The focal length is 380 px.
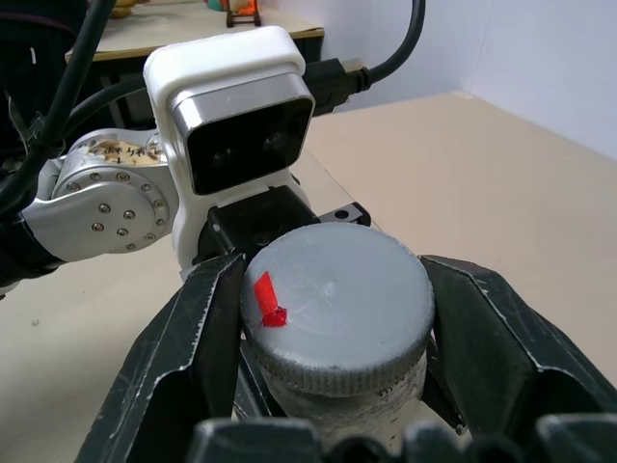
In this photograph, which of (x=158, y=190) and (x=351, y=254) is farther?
(x=158, y=190)

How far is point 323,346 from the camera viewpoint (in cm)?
7.8

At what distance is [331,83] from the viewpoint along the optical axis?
13.6cm

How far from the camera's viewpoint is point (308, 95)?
11.3 centimetres

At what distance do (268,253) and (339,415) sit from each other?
4.2 cm

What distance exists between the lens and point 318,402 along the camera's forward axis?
0.082 metres

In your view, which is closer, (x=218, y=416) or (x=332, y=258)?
(x=218, y=416)

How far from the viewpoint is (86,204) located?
177 mm

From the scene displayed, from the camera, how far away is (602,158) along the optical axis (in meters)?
0.549

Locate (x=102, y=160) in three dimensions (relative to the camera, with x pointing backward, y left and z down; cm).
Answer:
(-17.7, 9.4, -3.3)

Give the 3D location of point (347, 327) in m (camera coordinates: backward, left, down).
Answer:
(-0.081, -0.009, 0.020)

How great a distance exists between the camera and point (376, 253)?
98 millimetres

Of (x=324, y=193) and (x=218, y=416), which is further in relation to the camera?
(x=324, y=193)

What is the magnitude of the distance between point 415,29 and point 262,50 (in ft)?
0.247

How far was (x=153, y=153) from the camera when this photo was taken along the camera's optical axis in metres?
0.186

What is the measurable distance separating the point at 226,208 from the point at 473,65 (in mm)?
729

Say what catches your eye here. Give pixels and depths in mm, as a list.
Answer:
- lid [337,304]: 86 mm
